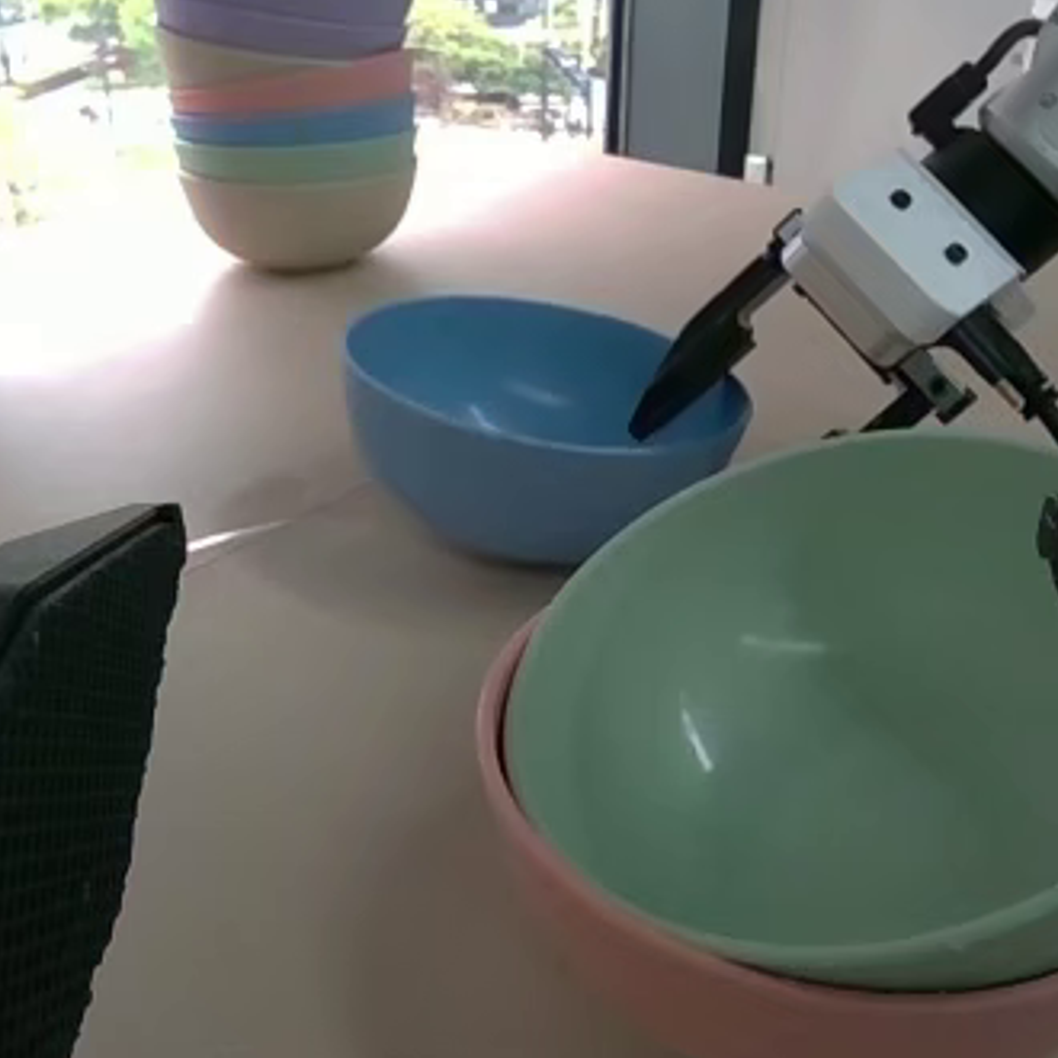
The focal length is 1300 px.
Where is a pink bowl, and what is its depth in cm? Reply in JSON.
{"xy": [383, 75], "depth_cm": 63.1}
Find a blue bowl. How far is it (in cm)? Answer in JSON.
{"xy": [524, 411], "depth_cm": 45.7}
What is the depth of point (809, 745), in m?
0.278
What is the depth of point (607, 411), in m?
0.444
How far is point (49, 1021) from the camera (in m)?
0.073
